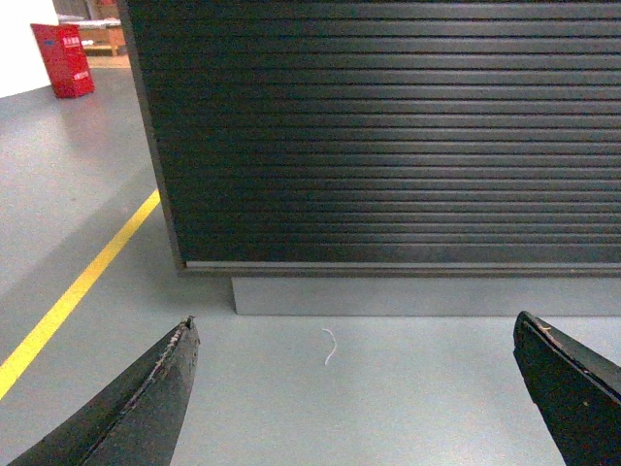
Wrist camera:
(1) Give me the range from the camera to the checkout seen at x=388, y=136.
Solution: 26.0 inches.
(2) Could you estimate how far the spot at x=334, y=437 is from the camera?
Solution: 26.6 inches.
(3) How far from the camera would you say the spot at x=472, y=106 is?
Solution: 25.0 inches.
